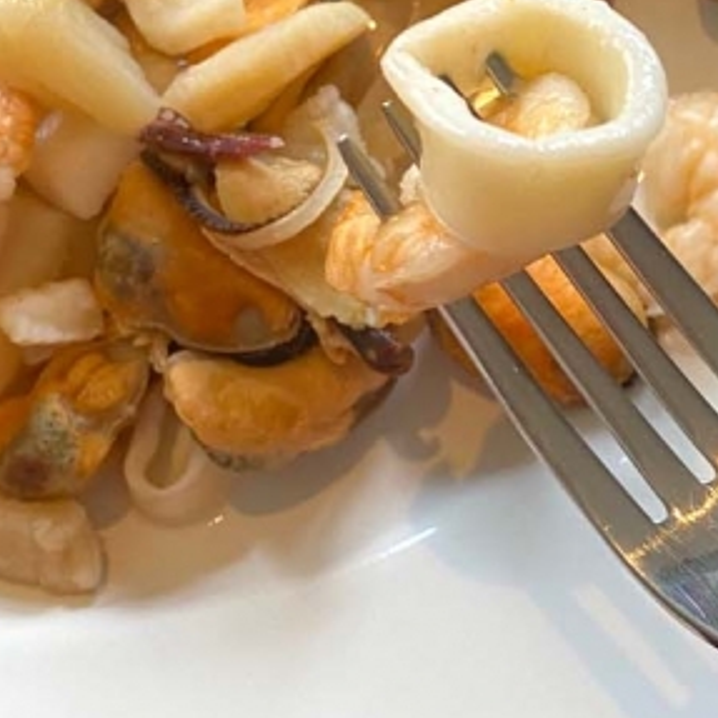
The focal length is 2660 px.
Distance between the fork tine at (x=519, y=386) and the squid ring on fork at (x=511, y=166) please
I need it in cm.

around 2.8 cm

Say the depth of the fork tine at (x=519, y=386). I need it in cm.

around 25.2 cm

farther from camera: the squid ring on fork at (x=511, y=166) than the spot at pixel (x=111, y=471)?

no

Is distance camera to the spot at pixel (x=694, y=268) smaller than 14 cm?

no

